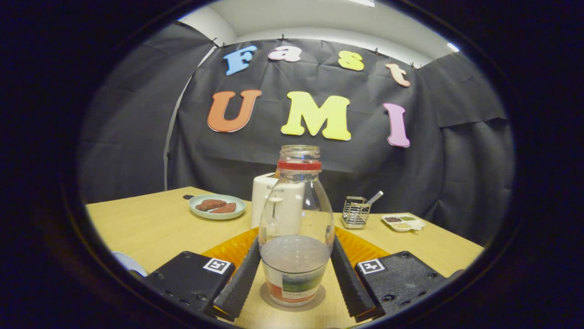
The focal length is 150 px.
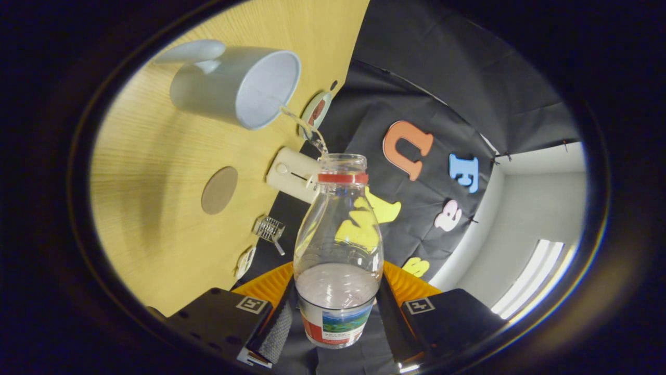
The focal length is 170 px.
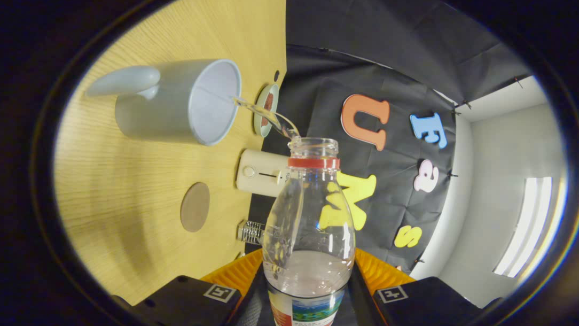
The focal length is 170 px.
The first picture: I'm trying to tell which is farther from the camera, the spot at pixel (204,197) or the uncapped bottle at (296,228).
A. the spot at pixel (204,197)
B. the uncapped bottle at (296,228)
A. the spot at pixel (204,197)
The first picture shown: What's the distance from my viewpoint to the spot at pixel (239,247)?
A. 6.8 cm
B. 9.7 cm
B. 9.7 cm
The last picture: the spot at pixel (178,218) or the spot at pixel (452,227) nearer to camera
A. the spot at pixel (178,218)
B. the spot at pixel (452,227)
A. the spot at pixel (178,218)
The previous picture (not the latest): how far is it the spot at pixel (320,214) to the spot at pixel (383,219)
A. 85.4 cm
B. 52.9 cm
A. 85.4 cm
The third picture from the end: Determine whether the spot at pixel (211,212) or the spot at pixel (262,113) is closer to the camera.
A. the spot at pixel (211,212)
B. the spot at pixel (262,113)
A. the spot at pixel (211,212)
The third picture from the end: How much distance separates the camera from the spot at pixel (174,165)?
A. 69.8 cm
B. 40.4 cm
A. 69.8 cm
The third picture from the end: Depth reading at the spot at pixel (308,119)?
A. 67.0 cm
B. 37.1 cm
A. 67.0 cm
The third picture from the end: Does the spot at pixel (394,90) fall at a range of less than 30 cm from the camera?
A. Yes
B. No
B. No
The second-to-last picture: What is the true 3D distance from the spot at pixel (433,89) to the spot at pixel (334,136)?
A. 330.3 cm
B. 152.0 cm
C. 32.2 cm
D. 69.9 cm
D. 69.9 cm
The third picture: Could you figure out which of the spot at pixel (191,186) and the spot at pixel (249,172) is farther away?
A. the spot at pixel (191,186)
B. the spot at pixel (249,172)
B. the spot at pixel (249,172)
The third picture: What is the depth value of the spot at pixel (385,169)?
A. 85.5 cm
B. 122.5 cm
A. 85.5 cm
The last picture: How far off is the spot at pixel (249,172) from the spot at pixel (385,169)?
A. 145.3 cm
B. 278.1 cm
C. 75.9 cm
C. 75.9 cm
